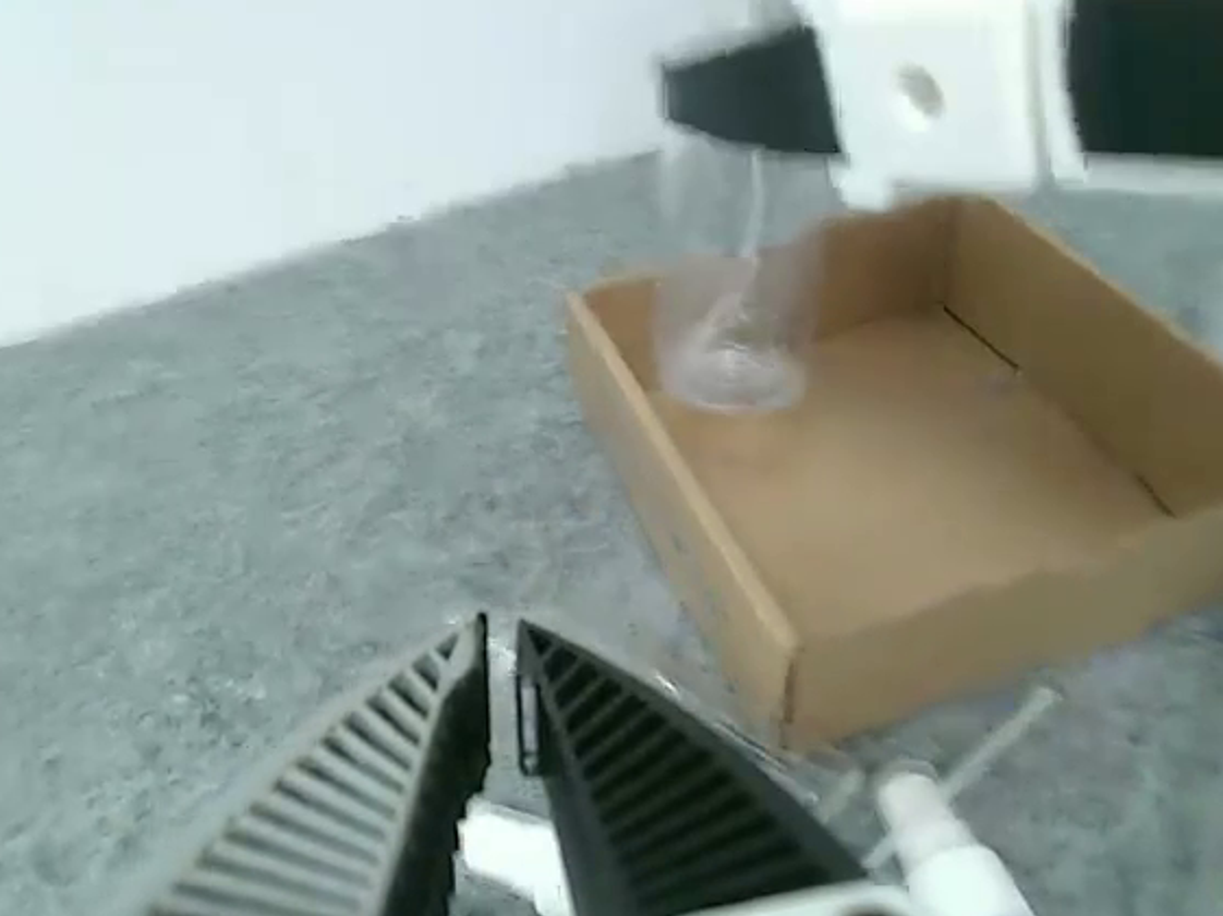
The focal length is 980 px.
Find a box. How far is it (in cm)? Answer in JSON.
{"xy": [925, 467], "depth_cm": 34.3}
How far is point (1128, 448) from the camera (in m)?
0.326
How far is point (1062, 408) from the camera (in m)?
0.350
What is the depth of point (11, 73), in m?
0.397
